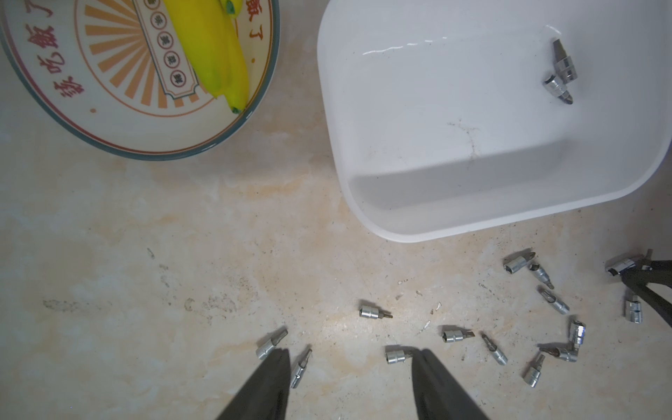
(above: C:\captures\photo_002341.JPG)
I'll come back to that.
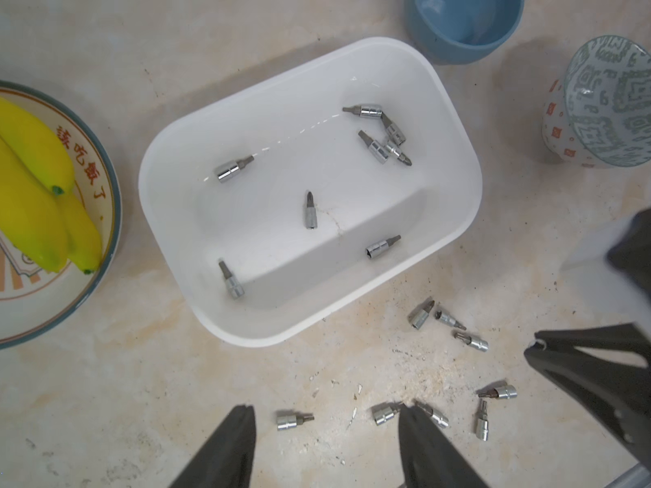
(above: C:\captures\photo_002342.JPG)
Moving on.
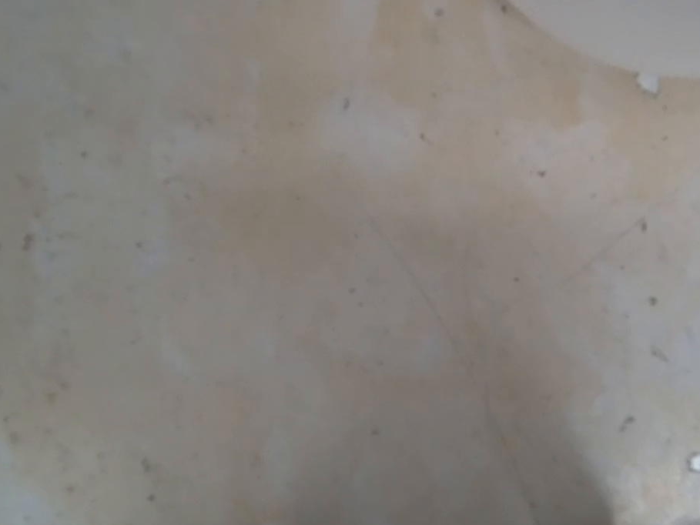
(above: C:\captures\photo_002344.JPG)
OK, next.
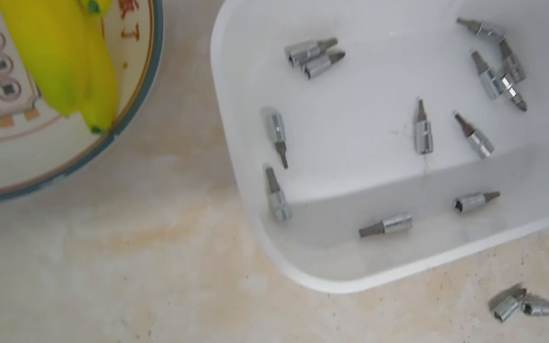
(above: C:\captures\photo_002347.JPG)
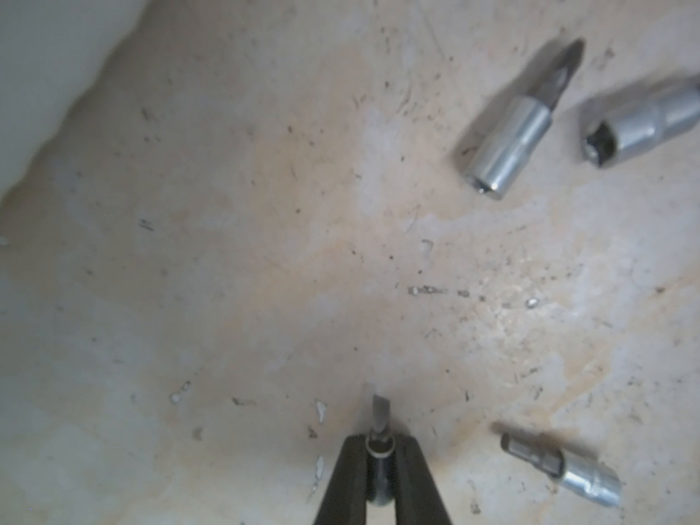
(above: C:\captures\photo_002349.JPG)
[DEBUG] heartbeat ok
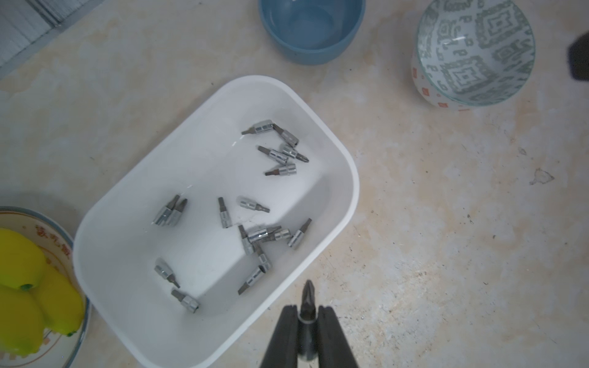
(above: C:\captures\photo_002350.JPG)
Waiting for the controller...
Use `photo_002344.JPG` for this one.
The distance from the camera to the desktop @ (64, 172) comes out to 3.9 inches.
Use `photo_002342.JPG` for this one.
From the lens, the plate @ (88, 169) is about 8.9 inches away.
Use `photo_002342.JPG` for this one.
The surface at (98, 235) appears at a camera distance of 8.4 inches.
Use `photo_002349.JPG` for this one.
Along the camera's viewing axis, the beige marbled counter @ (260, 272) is 3.2 inches out.
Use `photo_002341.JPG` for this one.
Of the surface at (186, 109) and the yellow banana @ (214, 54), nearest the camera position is the yellow banana @ (214, 54).
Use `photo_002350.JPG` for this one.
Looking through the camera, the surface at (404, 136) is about 9.7 inches away.
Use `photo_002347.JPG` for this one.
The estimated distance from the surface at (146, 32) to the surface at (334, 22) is 4.6 inches.
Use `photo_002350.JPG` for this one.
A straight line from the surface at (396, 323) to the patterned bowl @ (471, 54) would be 11.6 inches long.
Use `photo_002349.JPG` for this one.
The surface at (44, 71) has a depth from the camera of 2.7 inches.
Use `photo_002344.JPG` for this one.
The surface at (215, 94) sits 3.6 inches from the camera.
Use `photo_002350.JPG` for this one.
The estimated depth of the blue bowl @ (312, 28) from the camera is 10.0 inches.
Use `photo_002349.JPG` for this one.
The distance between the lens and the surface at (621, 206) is 2.6 inches.
